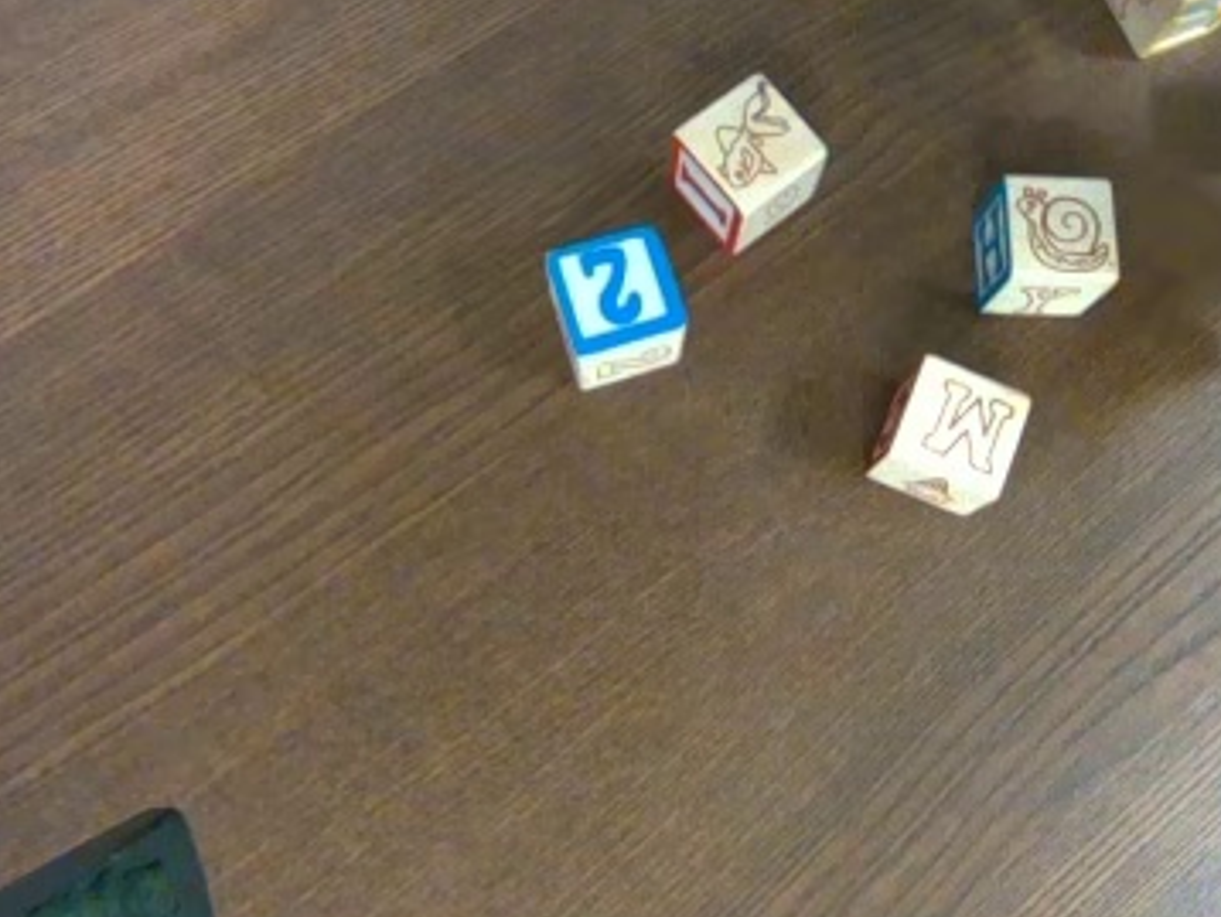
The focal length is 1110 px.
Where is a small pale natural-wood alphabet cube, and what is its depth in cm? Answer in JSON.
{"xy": [953, 431], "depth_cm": 28.4}
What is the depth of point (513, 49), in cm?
32.5
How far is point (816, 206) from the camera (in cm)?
32.6
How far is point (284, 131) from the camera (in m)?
0.31
